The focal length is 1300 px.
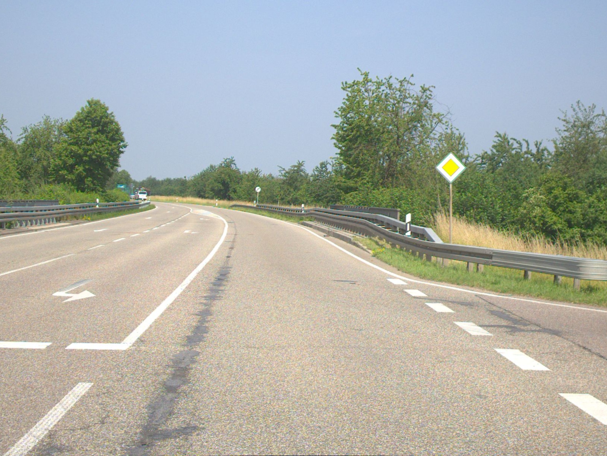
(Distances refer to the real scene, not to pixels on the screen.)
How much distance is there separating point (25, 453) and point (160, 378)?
9.35ft

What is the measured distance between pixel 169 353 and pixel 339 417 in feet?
11.1

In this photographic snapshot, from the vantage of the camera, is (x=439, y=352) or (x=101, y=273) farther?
(x=101, y=273)

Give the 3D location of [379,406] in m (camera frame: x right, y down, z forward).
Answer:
(0.53, 1.24, 9.16)

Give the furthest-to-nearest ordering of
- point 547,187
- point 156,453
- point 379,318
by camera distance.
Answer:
point 547,187 > point 379,318 > point 156,453

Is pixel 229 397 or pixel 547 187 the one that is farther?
pixel 547 187

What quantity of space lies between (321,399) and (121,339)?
3.63 meters

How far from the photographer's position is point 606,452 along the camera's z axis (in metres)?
7.72

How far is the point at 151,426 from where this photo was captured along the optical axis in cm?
820

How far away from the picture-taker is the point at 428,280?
21882 mm

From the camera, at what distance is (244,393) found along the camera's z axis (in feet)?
31.2

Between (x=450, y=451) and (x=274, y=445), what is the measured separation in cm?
103

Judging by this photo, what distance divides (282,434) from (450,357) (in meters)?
4.16

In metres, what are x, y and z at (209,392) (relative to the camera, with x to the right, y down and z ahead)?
(-0.69, 1.20, 9.52)

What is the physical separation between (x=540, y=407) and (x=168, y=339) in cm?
457

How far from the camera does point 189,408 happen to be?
8874mm

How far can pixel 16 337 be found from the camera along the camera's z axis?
41.3ft

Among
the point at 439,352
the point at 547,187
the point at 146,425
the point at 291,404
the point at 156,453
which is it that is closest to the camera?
the point at 156,453

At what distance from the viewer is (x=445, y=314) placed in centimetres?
1587

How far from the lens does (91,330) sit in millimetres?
13297

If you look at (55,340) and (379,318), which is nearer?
(55,340)

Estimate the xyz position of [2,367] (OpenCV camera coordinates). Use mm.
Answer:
(-2443, 1125, 10560)

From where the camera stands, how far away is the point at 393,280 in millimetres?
21680
